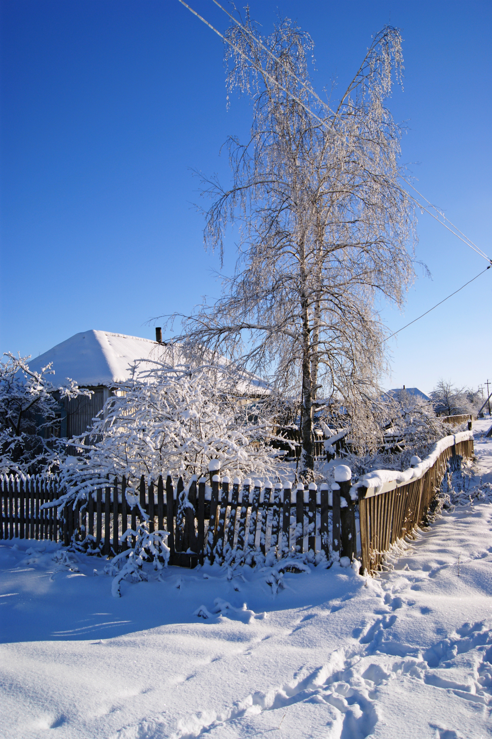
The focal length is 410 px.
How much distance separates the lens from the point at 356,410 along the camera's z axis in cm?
788

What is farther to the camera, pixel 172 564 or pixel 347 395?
pixel 347 395

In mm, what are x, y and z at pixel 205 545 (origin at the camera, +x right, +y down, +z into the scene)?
(-503, 2180, 5145)

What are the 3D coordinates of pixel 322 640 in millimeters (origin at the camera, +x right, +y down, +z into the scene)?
(604, 2144, 3281)

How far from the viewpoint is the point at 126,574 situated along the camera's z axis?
15.2 feet

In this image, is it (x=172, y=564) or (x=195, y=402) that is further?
(x=195, y=402)

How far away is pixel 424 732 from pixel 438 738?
70 mm

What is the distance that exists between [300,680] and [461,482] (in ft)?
30.4

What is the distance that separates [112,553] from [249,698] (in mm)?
3608

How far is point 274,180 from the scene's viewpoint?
322 inches

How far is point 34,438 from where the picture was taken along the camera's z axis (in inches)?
579

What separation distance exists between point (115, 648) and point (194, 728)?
1187 mm

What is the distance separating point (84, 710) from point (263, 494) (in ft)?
9.12

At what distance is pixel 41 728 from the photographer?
7.48ft

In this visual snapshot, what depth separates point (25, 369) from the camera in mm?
12828

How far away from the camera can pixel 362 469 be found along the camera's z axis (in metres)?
10.4

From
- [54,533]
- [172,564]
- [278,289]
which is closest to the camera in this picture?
[172,564]

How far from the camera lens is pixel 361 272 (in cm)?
806

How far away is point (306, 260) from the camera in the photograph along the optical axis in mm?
8328

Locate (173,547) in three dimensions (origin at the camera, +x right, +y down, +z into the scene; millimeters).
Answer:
(-927, 2263, 5262)

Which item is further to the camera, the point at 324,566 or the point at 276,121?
the point at 276,121

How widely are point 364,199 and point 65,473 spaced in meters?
7.27

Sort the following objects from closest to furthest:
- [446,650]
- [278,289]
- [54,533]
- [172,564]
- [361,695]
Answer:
1. [361,695]
2. [446,650]
3. [172,564]
4. [54,533]
5. [278,289]
